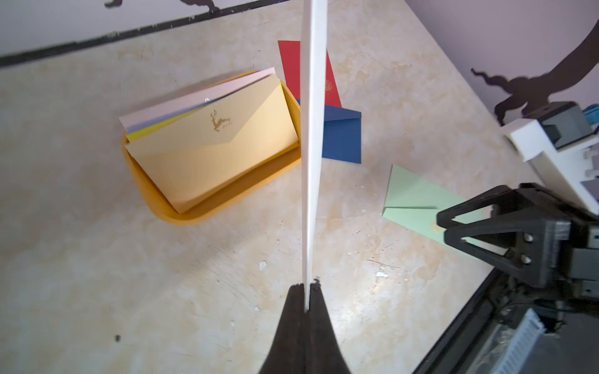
Is it left or right that the cream envelope at <200, 152> needs to move in order to be horizontally centred in the image? Answer: Right
the spot where the pink envelope at <152, 114> is: what camera-relative move (left/right, up/down, forward/back) gets the cream envelope at <200, 152> there? Roughly is fine. Answer: Left by 6 centimetres, up by 4 centimetres, back by 2 centimetres
